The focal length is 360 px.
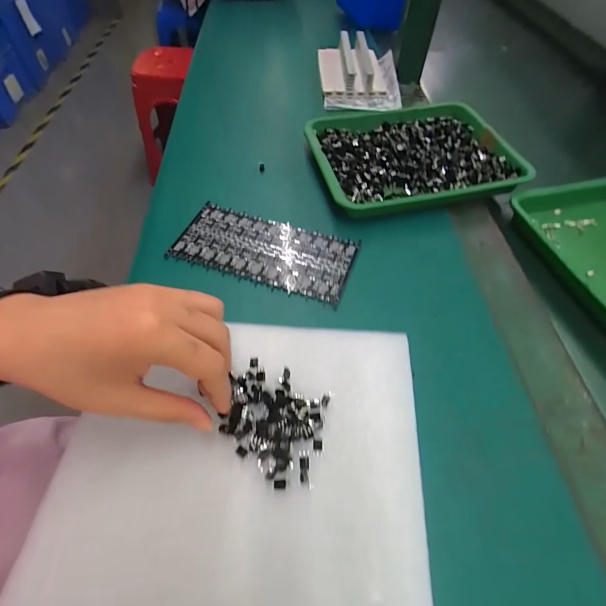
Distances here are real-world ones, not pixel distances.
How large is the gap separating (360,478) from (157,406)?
12.5 centimetres

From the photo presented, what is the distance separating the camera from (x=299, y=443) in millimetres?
220

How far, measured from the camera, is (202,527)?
20.1cm

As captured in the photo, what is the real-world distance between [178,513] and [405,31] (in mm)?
628

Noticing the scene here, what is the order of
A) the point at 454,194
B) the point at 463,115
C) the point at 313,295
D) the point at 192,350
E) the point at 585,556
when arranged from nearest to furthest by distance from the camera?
the point at 192,350 < the point at 585,556 < the point at 313,295 < the point at 454,194 < the point at 463,115

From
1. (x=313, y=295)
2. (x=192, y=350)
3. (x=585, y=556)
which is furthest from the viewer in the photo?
(x=313, y=295)

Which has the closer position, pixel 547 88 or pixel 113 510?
pixel 113 510

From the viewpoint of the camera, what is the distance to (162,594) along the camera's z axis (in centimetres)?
18.1

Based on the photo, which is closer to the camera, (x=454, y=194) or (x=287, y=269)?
(x=287, y=269)

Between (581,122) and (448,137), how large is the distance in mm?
422

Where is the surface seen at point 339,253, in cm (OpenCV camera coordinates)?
(3.3, -4.5, 32.7)

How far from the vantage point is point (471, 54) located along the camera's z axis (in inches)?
30.97

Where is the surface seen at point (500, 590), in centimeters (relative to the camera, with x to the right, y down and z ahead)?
(11.2, 16.3, 20.2)

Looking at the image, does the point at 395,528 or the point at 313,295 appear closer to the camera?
the point at 395,528

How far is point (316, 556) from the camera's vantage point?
0.192 metres

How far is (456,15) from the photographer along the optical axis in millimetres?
714

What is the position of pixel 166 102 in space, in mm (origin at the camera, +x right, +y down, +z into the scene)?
(-505, -744, 1320)

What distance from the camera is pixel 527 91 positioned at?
0.651m

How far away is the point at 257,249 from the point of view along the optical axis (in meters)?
0.330

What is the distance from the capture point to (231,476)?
21.4 cm

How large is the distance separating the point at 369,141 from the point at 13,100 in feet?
7.493

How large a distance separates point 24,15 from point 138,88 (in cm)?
121.6

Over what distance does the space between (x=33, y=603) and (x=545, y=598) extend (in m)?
0.269
